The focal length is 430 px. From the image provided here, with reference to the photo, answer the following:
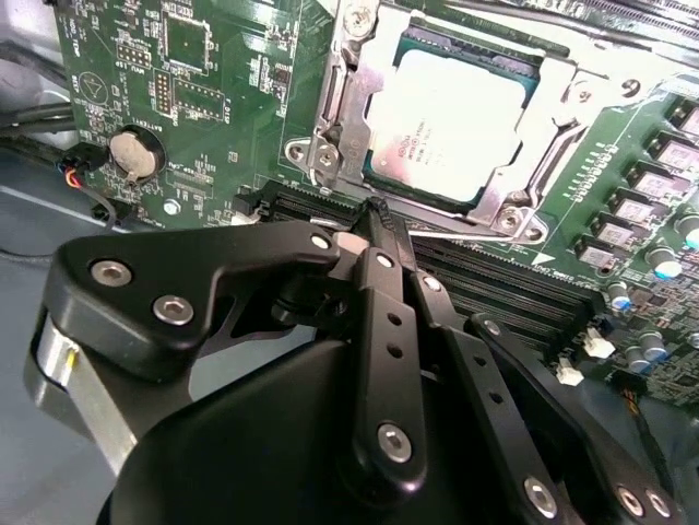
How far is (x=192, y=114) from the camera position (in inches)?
6.58

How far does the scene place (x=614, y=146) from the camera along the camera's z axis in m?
0.138

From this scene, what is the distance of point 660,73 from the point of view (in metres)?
0.123

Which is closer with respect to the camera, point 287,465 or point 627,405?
point 287,465

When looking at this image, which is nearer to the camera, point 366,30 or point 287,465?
point 287,465

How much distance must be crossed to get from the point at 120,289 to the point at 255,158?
0.363 ft

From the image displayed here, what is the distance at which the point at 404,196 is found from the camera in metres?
0.162

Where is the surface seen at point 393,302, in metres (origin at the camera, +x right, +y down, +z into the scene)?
(0.011, 0.010, 0.102)

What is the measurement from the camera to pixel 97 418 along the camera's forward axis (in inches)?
2.74

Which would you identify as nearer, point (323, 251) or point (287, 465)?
point (287, 465)

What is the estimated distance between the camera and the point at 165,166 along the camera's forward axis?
186 mm

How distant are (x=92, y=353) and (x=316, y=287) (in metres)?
0.054

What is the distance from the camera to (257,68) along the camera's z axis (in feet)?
0.493

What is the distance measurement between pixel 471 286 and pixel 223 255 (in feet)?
0.402

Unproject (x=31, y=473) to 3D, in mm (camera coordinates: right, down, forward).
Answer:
(-94, 63, 127)

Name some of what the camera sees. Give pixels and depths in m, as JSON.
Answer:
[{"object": "cpu", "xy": [448, 115], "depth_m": 0.137}]

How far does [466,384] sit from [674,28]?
11.2 cm

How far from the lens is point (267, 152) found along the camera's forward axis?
0.557ft
